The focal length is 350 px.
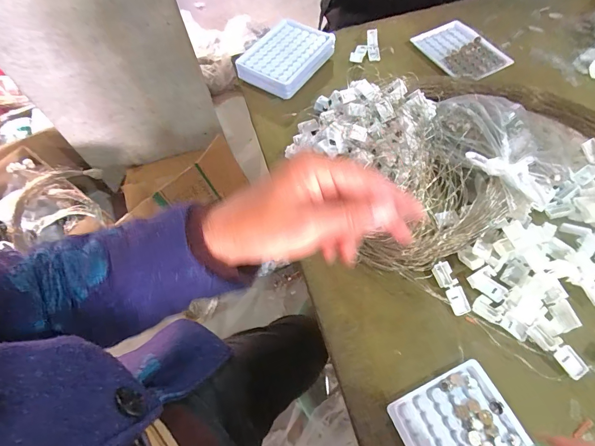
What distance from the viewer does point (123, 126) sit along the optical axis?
100.8cm

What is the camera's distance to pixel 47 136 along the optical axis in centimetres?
107.8

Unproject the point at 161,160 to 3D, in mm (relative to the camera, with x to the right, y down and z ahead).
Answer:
(-466, -215, 1189)

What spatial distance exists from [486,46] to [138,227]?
0.579 meters

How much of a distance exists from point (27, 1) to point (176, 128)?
18.40 inches

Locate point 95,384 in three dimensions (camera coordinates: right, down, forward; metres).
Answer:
(-0.131, 0.106, 0.226)

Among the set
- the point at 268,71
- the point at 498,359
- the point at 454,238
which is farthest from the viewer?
the point at 268,71

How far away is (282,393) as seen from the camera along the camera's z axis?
0.585 m

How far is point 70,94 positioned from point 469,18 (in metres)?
0.913

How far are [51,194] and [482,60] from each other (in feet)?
3.278

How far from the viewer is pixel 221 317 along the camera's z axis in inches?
41.04

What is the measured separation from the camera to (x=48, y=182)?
0.922 m

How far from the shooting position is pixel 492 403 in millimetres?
310

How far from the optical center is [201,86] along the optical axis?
101.3 cm

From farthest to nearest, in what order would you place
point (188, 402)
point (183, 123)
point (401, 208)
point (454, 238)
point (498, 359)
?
1. point (183, 123)
2. point (188, 402)
3. point (454, 238)
4. point (498, 359)
5. point (401, 208)

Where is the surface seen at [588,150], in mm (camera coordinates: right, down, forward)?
(342, -86, 409)

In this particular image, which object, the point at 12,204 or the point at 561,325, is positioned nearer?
the point at 561,325

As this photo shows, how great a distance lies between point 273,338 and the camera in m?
0.590

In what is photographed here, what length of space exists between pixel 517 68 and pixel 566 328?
39.3 cm

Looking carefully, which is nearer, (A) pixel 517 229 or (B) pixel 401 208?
(B) pixel 401 208

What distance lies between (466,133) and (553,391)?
0.283 meters

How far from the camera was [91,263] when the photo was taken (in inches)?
10.57

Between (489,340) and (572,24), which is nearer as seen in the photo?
(489,340)
